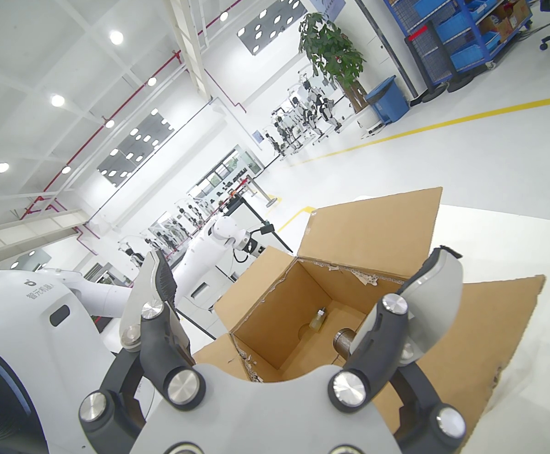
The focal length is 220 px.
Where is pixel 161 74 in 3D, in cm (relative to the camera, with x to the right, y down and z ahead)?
(-277.3, -370.9, 528.2)

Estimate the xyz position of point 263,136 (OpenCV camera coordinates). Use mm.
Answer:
(-294, -2380, 5942)

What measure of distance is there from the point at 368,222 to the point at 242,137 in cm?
608.4

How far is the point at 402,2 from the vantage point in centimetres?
217.4

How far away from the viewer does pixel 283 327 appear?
0.519m

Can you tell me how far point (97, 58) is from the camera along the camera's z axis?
3808 millimetres

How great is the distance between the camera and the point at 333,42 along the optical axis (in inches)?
101.23

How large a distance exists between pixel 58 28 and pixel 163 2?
1821 millimetres

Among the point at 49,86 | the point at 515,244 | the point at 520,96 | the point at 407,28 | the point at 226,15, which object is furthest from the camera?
the point at 226,15

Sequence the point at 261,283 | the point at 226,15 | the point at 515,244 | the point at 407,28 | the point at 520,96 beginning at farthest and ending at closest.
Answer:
the point at 226,15, the point at 407,28, the point at 520,96, the point at 261,283, the point at 515,244

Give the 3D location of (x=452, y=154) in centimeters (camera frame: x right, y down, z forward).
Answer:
(142.1, -57.1, 173.9)

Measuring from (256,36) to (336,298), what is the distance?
7.082 metres

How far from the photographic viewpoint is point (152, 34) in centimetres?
424.2

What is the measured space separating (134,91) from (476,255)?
6.903 m

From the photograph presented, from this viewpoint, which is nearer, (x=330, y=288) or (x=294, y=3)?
(x=330, y=288)

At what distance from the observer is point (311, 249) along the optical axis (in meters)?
0.488

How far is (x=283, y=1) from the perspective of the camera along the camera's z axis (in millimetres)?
5325

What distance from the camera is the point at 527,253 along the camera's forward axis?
0.342 m

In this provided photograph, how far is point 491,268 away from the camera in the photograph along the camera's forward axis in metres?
0.370

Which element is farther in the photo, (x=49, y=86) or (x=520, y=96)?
(x=49, y=86)

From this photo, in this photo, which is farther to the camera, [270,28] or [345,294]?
[270,28]

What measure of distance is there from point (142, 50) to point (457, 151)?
5843mm

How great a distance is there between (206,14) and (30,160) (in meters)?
4.811
